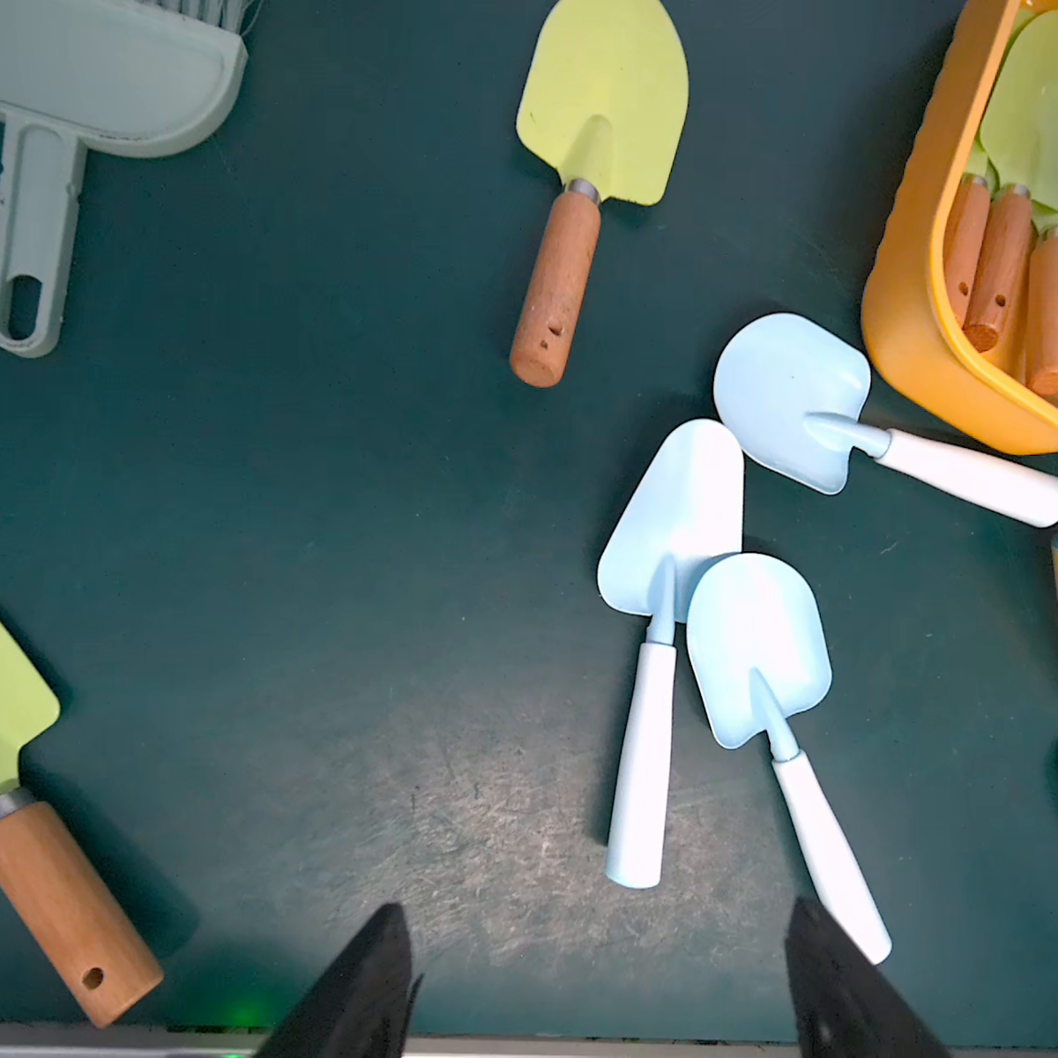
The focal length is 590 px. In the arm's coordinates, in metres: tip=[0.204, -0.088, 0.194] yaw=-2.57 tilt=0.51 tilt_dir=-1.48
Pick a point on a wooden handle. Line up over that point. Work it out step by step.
Wooden handle: at (54, 887)
Spot straight below the gripper: (501, 670)
Gap right in the image: about -0.162 m
Gap up in the image: about -0.060 m
Image right, in the arm's axes = (cos(yaw), sin(yaw)) = (cos(-2.57), sin(-2.57)) = (-0.841, -0.541)
Image up, in the arm's axes = (-sin(yaw), cos(yaw)) = (0.541, -0.841)
Move = gap right * image right + gap up * image up = -0.162 * (-0.841, -0.541) + (-0.060) * (0.541, -0.841) = (0.104, 0.138) m
New position = tip + move = (0.204, -0.088) + (0.104, 0.138) = (0.308, 0.050) m
Distance to move = sqrt(0.104^2 + 0.138^2) = 0.173 m
Lined up before the move (within 0.02 m)? 0.173 >= 0.02, so no
